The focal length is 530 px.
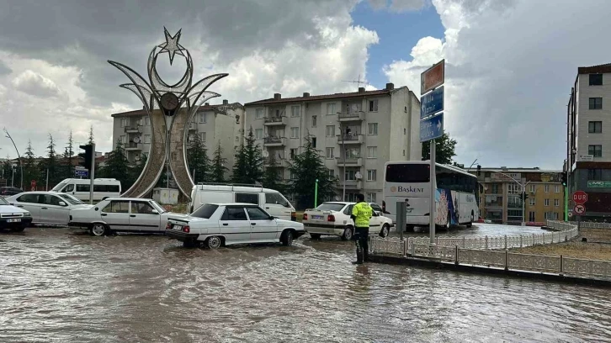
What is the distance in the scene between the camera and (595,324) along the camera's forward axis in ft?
26.2

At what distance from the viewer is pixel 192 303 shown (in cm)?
851

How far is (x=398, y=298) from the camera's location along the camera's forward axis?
375 inches

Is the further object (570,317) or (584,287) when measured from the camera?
(584,287)

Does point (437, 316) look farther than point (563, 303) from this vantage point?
No

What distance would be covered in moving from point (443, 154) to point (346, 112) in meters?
17.6

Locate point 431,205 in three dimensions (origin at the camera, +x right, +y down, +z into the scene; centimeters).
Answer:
(368, 100, 1538)

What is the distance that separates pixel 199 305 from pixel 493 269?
304 inches

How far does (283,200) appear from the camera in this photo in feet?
77.3

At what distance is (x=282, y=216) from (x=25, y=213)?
33.0 ft

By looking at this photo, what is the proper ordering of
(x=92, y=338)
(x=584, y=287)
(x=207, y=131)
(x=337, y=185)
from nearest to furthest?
(x=92, y=338) → (x=584, y=287) → (x=337, y=185) → (x=207, y=131)

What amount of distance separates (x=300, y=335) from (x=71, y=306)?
12.2 feet

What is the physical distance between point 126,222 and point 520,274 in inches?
536

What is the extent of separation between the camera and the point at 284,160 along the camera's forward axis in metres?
69.4

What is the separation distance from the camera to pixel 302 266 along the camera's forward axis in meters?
13.2

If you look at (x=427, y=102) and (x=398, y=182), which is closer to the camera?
(x=427, y=102)

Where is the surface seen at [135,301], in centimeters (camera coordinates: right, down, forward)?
(-274, 209, 845)

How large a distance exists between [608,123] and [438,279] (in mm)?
55558

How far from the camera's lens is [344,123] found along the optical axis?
6456 cm

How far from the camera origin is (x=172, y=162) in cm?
4344

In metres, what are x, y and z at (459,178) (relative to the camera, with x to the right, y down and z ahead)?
(9.09, 0.42, 31.11)

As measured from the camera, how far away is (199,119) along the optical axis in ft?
250

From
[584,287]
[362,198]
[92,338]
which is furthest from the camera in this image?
[362,198]
